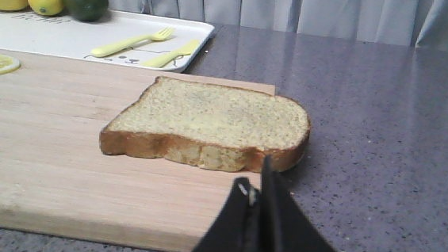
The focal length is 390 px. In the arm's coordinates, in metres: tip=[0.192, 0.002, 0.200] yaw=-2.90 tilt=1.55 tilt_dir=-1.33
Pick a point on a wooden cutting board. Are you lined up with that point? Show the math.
Wooden cutting board: pixel (62, 189)
Going straight down, the gripper lands: below the image
Offset right in the image ≈ -0.112 m
Offset up in the image ≈ 0.100 m
Image right, in the arm's axes = (cos(yaw), sin(yaw)) = (cos(-2.90), sin(-2.90)) = (-0.971, -0.239)
Image up, in the arm's axes = (-sin(yaw), cos(yaw)) = (0.239, -0.971)
Move = offset right × image right + offset up × image up = -0.112 × (-0.971, -0.239) + 0.100 × (0.239, -0.971) = (0.133, -0.070) m
Goal = tip + move = (0.192, 0.002) + (0.133, -0.070) = (0.325, -0.068) m
Distance to move = √(0.133² + (-0.070)²) = 0.150 m
Lined up (within 0.02 m)? 0.150 ≥ 0.02, so no
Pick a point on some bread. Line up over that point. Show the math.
Bread: pixel (212, 127)
Going straight down, the gripper lands: below the image
Offset right in the image ≈ -0.030 m
Offset up in the image ≈ 0.162 m
Image right, in the arm's axes = (cos(yaw), sin(yaw)) = (cos(-2.90), sin(-2.90)) = (-0.971, -0.239)
Image up, in the arm's axes = (-sin(yaw), cos(yaw)) = (0.239, -0.971)
Move = offset right × image right + offset up × image up = -0.030 × (-0.971, -0.239) + 0.162 × (0.239, -0.971) = (0.068, -0.150) m
Goal = tip + move = (0.192, 0.002) + (0.068, -0.150) = (0.260, -0.148) m
Distance to move = √(0.068² + (-0.150)²) = 0.165 m
Lined up to begin with (within 0.02 m)? 0.165 ≥ 0.02, so no
